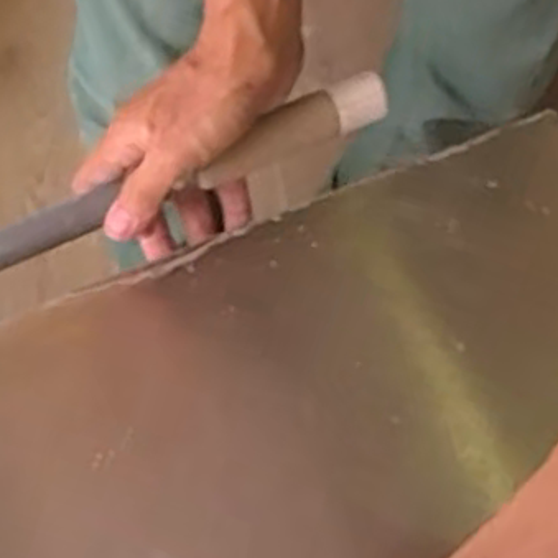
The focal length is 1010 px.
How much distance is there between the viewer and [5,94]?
1236mm

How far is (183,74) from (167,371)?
146 mm

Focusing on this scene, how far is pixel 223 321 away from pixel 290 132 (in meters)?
0.103

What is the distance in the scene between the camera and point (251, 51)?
475 millimetres

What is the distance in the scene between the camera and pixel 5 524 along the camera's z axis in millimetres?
462

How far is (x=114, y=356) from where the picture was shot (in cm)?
51.0

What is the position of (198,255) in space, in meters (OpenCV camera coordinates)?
(-0.044, -0.012, 0.548)

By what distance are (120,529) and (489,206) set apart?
278mm

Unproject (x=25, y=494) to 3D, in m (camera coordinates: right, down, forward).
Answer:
(-0.121, 0.103, 0.470)

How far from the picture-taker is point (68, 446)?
48.4 centimetres

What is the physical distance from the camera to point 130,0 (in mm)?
639

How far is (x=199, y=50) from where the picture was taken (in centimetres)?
48.1

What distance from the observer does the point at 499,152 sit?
60.4 centimetres

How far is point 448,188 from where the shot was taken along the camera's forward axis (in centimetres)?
60.0

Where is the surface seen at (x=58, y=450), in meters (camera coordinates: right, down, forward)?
(-0.108, 0.084, 0.483)
